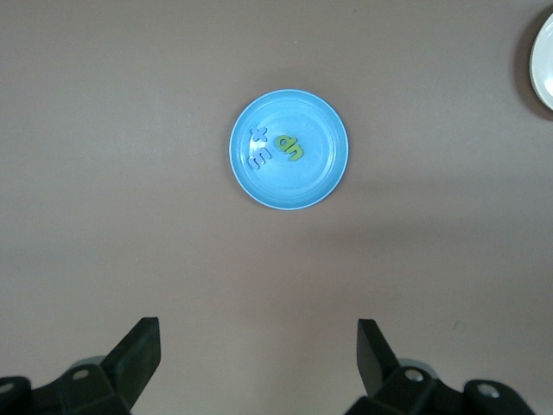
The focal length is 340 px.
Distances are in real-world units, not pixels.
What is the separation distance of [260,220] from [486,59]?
47.7cm

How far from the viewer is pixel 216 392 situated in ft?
2.187

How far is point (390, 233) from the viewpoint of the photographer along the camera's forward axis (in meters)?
0.615

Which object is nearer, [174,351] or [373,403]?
[373,403]

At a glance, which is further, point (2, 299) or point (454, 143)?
point (2, 299)

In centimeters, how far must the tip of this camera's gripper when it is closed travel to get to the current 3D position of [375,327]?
5.8

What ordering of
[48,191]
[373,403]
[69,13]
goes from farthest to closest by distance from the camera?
[48,191] > [69,13] > [373,403]

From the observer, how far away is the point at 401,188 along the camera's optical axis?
60.1cm

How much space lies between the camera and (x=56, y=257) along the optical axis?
0.616 meters

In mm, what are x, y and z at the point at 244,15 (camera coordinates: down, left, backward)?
(-324, 58, -551)

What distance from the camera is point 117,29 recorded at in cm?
55.2

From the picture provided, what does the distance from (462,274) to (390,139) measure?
0.957 ft

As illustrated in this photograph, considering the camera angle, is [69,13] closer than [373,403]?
No

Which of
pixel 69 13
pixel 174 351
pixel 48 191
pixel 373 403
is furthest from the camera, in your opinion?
pixel 174 351

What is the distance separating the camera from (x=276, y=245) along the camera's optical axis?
0.616m

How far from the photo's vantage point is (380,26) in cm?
55.6

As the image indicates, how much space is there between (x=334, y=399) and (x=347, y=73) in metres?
0.626

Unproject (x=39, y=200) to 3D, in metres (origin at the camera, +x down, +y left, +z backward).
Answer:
(-0.020, 0.432, -0.598)

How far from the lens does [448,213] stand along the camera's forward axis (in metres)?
0.610

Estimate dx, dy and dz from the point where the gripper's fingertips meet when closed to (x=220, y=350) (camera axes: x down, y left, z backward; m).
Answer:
(0.210, 0.104, -0.487)

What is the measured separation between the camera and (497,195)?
60.6cm

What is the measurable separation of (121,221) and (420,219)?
545 mm

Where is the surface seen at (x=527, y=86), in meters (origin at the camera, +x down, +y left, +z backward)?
(-0.215, -0.430, -0.574)

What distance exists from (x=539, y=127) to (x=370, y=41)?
0.337m

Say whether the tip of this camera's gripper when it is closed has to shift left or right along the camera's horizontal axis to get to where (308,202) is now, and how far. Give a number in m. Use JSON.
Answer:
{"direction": "right", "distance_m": 0.061}

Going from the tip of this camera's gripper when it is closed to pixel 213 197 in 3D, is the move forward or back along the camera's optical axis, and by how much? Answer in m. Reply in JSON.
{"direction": "forward", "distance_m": 0.437}

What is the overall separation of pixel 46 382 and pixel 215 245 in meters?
0.442
